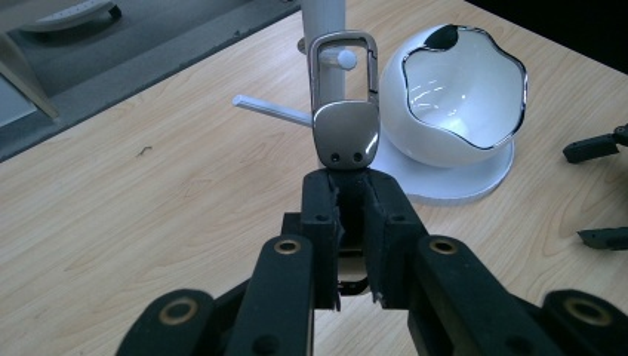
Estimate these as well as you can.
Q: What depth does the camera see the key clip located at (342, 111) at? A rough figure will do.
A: About 4 inches.
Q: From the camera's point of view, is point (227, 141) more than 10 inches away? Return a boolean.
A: True
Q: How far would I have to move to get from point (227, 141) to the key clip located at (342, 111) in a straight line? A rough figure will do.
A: Somewhere around 11 inches.
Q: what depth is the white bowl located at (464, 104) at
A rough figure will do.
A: I'd estimate 14 inches.
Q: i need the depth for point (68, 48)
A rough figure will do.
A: The depth is 62 inches.
